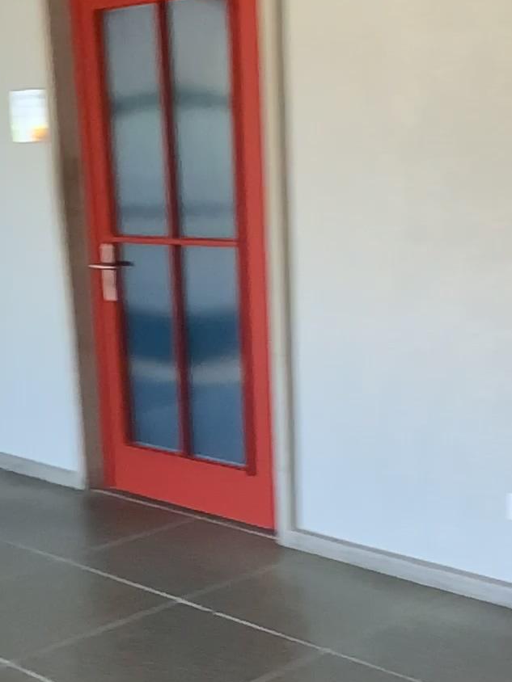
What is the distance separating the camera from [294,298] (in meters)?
4.63

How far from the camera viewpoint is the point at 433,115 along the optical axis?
4.10 meters

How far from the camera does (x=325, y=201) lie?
177 inches

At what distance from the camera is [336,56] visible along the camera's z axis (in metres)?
4.36

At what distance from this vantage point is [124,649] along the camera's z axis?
3.85 m

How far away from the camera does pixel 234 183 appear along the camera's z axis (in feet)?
16.0

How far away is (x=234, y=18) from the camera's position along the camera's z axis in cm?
476

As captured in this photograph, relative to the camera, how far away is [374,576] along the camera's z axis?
173 inches

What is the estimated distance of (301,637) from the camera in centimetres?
390
